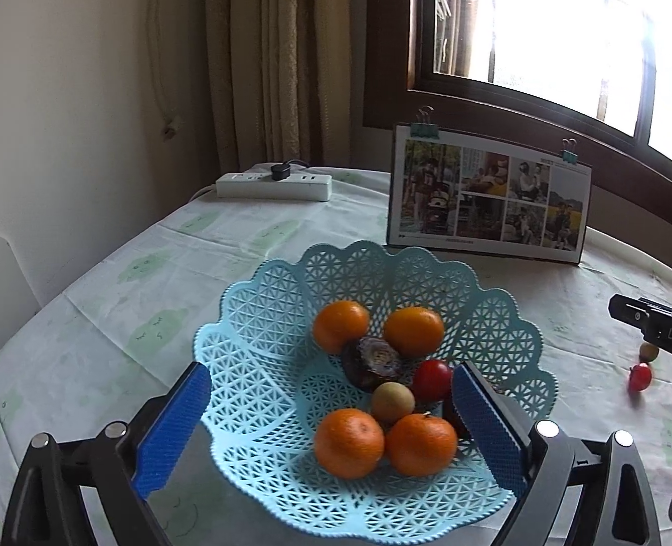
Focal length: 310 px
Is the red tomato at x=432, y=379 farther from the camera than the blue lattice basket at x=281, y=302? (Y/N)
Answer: N
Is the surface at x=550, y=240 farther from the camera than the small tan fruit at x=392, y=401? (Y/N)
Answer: Y
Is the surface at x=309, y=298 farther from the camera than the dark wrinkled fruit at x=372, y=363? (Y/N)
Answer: Y
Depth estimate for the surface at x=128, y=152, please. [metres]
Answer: 0.554 metres
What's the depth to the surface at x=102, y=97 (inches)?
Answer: 17.1 inches
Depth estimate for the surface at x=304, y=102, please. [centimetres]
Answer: 66.6 centimetres
